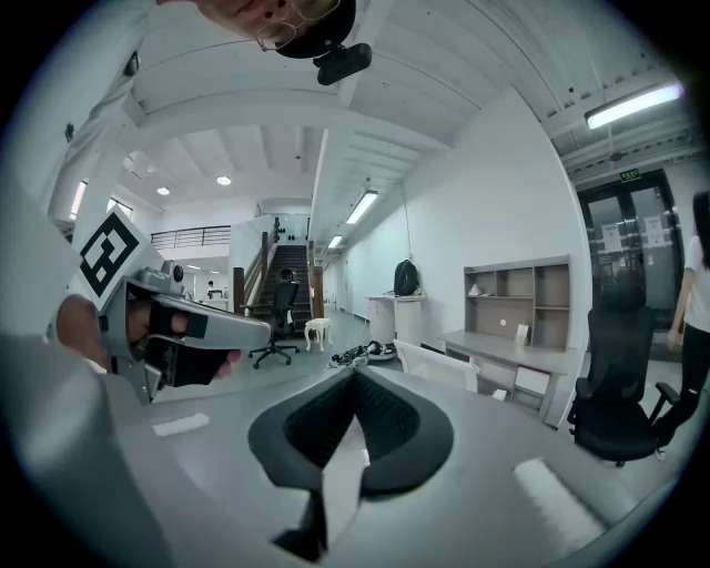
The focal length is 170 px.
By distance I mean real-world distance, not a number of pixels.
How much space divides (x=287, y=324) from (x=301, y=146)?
18.309 ft

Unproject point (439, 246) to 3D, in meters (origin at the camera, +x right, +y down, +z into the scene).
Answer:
(1.011, -0.435, 1.861)

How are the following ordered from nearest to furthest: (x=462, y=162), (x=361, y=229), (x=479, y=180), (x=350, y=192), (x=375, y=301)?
(x=479, y=180)
(x=462, y=162)
(x=375, y=301)
(x=350, y=192)
(x=361, y=229)

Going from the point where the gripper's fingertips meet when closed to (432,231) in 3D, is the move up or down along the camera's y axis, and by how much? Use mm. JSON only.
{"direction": "up", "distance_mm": 711}

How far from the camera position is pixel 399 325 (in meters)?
1.91

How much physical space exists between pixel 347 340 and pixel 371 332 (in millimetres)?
446

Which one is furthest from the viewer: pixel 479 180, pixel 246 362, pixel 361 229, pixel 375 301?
pixel 361 229

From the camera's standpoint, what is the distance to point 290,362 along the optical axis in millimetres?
1854

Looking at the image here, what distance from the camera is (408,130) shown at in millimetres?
1296

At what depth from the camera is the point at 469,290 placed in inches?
55.23

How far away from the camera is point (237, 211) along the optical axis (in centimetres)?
552.0

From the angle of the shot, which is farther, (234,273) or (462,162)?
(234,273)

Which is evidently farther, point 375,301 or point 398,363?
point 375,301

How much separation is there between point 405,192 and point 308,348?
282.2 centimetres

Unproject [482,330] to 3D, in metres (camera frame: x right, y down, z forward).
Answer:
(1.195, 0.442, 1.336)

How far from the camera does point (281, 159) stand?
16.868 feet

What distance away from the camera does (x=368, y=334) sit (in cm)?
306.8

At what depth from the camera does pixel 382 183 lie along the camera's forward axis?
103.28 inches

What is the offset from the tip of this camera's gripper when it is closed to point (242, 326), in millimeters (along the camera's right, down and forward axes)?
(-77, -20, 3)

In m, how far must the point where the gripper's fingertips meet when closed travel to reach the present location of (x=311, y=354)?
2.32

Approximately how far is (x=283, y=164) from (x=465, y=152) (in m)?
6.58

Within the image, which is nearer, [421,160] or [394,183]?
[421,160]

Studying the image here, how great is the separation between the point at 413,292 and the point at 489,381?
1383mm

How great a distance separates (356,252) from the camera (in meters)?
4.83

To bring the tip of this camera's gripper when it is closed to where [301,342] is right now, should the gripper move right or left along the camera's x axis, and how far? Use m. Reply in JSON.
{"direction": "left", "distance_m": 0.897}

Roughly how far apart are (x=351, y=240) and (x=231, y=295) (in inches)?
146.63

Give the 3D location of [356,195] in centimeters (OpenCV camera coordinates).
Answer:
(2.7, -166.3, 298.1)
